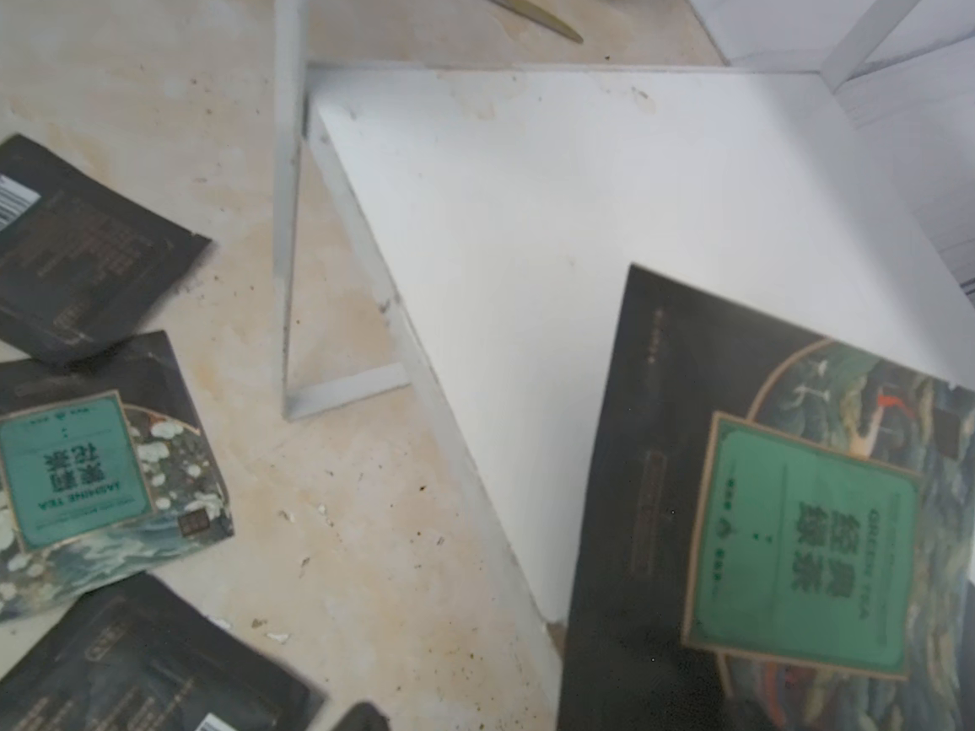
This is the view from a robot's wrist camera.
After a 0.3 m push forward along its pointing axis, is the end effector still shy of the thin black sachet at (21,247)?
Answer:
No.
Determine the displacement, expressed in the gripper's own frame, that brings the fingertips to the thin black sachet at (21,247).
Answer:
Left: 21.7 cm; up: 3.5 cm; forward: 16.4 cm.
